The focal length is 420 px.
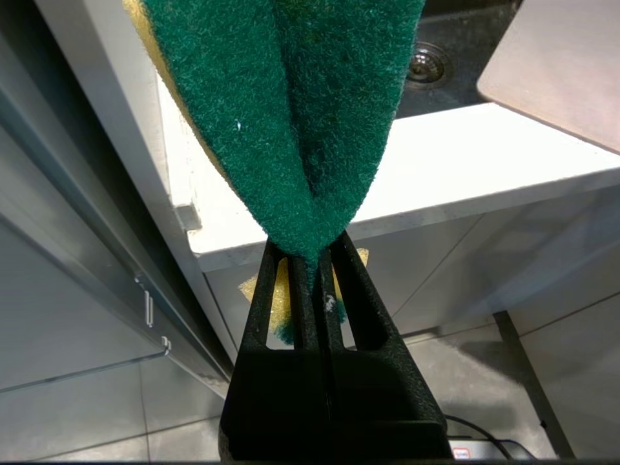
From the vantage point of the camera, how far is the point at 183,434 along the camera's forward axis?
100.4 cm

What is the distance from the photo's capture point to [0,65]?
160 mm

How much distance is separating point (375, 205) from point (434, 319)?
70.3 centimetres

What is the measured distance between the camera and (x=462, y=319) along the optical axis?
109.8 centimetres

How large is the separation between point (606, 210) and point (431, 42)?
43.4 cm

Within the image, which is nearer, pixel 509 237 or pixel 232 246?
pixel 232 246

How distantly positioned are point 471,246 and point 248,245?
0.344m

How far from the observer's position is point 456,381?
3.770 ft

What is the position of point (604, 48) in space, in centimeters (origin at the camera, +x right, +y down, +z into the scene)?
(31.1, -19.5, 47.4)

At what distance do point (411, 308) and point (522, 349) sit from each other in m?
0.466

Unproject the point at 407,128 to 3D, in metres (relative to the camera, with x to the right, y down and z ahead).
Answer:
(0.093, -0.101, 0.417)

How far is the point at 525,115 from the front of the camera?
43.0 cm

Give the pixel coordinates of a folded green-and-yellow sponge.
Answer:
[285,110]

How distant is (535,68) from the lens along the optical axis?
454 mm

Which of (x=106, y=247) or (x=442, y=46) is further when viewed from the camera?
(x=442, y=46)

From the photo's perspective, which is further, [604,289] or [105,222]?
[604,289]

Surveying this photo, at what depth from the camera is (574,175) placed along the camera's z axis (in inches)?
15.90

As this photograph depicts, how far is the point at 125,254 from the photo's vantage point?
308 millimetres
